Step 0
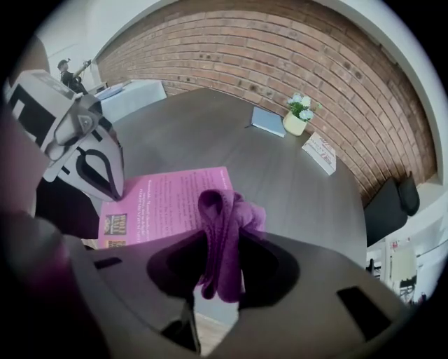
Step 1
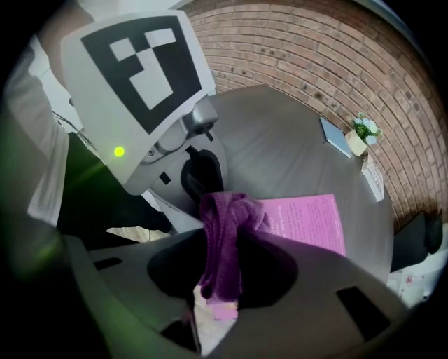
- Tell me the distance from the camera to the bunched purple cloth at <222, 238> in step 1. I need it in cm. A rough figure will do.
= 9
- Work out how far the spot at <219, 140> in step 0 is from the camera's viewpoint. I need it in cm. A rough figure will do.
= 30
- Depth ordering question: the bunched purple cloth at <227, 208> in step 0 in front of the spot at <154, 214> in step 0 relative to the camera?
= yes
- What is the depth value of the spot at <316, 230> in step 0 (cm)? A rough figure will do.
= 20
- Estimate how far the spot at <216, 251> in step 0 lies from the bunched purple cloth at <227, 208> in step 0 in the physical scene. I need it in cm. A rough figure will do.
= 4
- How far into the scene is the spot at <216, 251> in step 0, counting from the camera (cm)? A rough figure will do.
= 8
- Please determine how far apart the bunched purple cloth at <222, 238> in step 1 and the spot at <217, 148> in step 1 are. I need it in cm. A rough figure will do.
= 10
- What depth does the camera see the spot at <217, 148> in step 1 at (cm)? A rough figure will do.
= 13
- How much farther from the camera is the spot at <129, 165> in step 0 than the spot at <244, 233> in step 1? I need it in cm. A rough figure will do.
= 12
